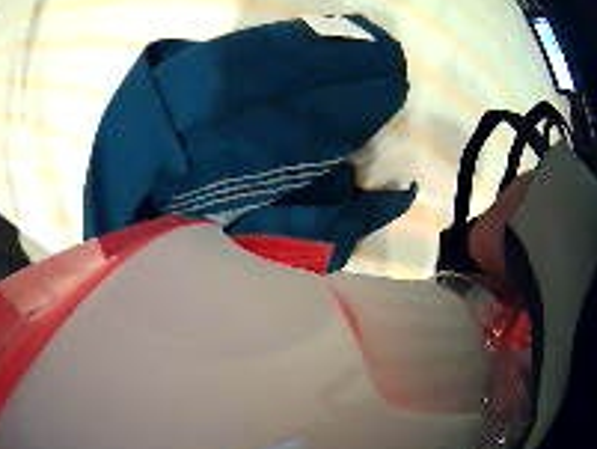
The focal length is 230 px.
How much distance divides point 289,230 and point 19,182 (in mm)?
488

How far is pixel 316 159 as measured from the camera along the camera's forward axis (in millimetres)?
201

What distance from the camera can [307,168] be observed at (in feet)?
0.67

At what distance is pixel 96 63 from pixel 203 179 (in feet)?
0.70

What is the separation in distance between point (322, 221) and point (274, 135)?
0.09m

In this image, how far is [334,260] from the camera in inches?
9.19

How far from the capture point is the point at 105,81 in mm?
173

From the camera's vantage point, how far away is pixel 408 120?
0.719 feet

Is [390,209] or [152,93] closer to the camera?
[152,93]

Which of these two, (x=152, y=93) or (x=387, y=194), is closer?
(x=152, y=93)

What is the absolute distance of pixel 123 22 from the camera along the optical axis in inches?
5.95

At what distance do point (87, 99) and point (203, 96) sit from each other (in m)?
0.18

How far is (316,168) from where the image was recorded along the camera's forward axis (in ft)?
0.67

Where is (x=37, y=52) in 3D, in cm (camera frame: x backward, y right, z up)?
(-13.2, -36.1, 27.7)

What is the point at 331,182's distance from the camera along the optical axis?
0.716 feet

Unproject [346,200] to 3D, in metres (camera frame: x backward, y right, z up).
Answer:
(-0.224, 0.045, 0.022)

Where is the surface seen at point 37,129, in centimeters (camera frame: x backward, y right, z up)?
(-17.7, -38.0, 15.3)

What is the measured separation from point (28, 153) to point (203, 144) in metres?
0.34

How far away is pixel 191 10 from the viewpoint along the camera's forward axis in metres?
0.16

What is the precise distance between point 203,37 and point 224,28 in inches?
0.89
